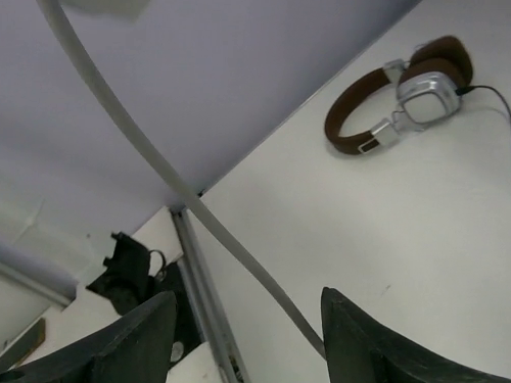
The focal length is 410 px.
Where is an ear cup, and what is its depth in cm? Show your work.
Location: (448, 47)
Edge pixels: (421, 49), (471, 64)
Span in pixels = √((471 - 421)² + (64 - 49)²) = 52 px
True span ≈ 6.2 cm
Distance from the camera = focal length · true span / span in pixels = 410 · 6.2 / 52 = 48.9 cm
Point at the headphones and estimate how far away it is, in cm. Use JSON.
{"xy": [438, 68], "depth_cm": 47.2}
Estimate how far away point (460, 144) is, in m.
0.476
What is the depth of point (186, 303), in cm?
61.1
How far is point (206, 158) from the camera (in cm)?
81.3
